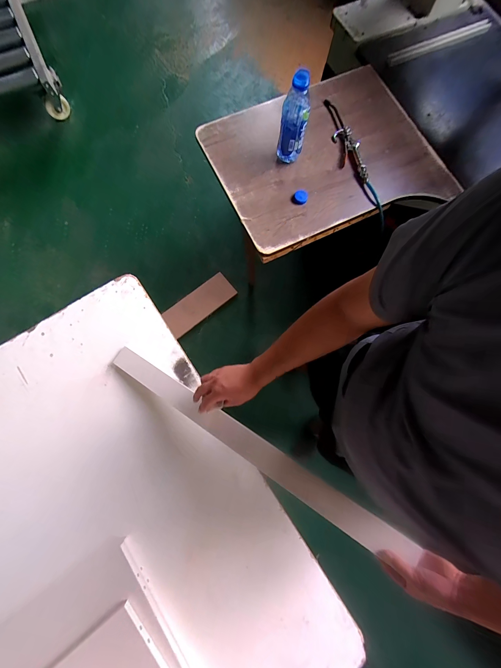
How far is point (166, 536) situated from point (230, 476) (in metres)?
0.215

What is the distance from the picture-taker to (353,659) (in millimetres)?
640

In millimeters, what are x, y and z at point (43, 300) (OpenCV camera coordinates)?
(-1159, -189, 1470)

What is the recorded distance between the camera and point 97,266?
1384mm

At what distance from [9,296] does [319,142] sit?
5.929 feet

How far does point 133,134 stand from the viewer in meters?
1.675

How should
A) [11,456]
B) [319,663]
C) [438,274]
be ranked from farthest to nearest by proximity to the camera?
[11,456], [319,663], [438,274]

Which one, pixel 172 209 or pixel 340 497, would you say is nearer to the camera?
pixel 340 497

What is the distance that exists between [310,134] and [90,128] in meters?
1.845

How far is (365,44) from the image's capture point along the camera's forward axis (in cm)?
82.2

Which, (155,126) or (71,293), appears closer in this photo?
(71,293)

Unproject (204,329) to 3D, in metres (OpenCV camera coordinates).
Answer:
(-0.261, -0.023, 1.492)

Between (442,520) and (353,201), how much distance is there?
0.757m

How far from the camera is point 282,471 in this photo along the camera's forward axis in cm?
59.5

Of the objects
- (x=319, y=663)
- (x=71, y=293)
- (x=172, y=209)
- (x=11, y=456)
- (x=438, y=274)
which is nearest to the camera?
(x=438, y=274)

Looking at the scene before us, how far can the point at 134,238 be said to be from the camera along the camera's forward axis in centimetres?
153.3

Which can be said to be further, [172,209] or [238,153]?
[172,209]

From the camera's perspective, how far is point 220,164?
0.761 m

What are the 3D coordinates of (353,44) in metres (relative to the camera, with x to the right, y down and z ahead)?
(0.332, -0.934, 0.846)

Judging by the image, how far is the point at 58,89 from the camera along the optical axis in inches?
60.67

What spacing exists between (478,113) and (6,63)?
231.2 centimetres

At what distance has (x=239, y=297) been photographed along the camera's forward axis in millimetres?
1525

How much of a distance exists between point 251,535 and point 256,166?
3.473 feet
